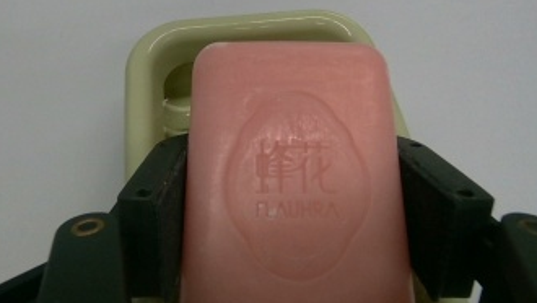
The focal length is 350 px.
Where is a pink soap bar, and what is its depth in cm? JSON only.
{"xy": [295, 261], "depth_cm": 7.3}
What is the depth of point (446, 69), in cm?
15.8
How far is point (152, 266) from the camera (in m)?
0.07
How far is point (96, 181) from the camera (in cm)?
13.1
